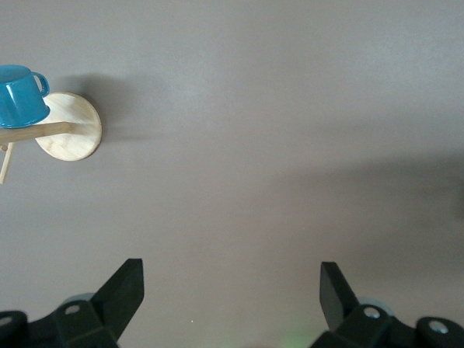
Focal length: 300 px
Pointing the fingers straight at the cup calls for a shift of 0.32 m left and 0.12 m up.
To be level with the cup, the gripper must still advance 0.28 m.
